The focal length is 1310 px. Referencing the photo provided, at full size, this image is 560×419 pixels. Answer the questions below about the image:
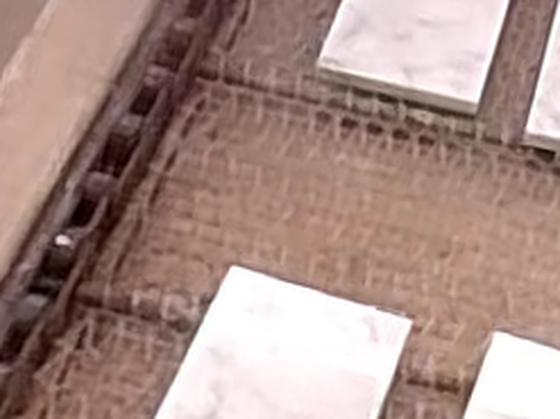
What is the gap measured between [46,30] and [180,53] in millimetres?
66

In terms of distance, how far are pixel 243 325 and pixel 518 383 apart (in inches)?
4.37

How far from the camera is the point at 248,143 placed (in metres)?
0.612

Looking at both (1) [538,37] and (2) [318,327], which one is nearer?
(2) [318,327]

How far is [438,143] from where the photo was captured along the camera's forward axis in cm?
60.6

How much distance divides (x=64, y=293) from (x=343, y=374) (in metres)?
0.122

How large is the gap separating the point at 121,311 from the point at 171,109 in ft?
0.354

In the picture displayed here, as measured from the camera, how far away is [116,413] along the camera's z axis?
532 millimetres

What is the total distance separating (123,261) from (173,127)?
0.238ft

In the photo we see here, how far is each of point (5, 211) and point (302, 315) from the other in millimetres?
143

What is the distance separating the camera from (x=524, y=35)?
64.4 centimetres

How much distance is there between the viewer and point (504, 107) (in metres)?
0.609

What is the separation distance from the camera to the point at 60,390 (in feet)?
1.740

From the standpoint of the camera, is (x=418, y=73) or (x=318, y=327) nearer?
(x=318, y=327)

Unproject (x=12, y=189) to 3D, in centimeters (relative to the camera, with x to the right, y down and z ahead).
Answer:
(-11.6, -1.0, 59.0)

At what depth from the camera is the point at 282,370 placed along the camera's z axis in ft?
1.693

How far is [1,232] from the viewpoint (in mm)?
577

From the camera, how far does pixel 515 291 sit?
558 millimetres

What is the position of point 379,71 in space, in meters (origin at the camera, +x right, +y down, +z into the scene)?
(0.047, -0.065, 0.610)

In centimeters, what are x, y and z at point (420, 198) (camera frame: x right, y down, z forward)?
(6.4, -0.5, 59.4)
